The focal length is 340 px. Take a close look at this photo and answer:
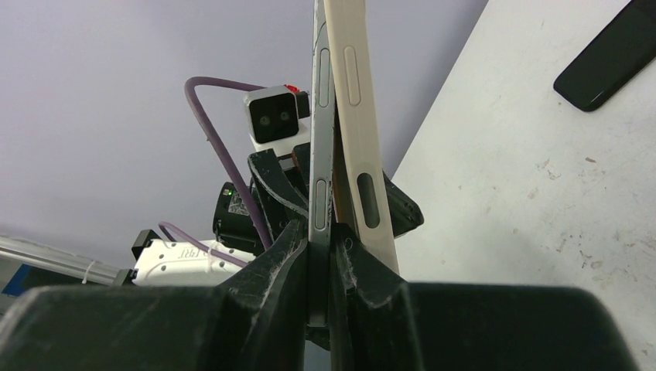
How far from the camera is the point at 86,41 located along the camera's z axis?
0.615 meters

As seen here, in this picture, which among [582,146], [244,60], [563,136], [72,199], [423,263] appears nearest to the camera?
[582,146]

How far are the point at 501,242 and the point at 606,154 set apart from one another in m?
0.146

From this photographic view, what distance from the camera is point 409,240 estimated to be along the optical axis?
60.7 centimetres

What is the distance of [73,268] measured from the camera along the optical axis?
0.748 metres

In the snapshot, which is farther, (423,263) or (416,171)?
(416,171)

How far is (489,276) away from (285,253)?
393 millimetres

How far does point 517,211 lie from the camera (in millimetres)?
412

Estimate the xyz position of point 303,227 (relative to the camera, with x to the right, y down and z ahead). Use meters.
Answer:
(-0.008, 0.017, 0.130)

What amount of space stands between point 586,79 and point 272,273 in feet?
1.478

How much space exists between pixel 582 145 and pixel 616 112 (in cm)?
4.3

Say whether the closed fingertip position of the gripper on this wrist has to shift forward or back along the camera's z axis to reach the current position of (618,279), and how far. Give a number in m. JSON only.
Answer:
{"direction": "forward", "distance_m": 0.140}

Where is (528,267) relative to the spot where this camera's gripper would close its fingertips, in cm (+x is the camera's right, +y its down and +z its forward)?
(23.0, 7.4, 22.2)

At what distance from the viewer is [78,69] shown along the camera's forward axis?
0.631m

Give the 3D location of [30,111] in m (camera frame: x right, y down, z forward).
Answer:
(-0.575, -0.143, 0.646)

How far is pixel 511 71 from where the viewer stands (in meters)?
0.517

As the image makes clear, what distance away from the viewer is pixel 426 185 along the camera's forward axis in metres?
0.622

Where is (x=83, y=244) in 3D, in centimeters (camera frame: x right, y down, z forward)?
(-55.6, 13.8, 76.3)

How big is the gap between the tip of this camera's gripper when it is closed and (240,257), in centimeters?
28.9

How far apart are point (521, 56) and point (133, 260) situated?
0.890 metres

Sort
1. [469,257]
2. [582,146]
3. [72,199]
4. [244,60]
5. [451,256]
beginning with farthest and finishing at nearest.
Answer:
[72,199]
[244,60]
[451,256]
[469,257]
[582,146]

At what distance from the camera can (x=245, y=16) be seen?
64.2 cm

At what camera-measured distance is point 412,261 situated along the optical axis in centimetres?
57.3

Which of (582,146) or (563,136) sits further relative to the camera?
(563,136)

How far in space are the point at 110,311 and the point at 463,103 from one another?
25.81 inches

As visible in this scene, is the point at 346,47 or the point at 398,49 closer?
the point at 346,47

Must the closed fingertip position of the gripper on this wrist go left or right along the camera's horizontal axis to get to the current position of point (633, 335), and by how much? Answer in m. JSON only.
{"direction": "right", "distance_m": 0.250}
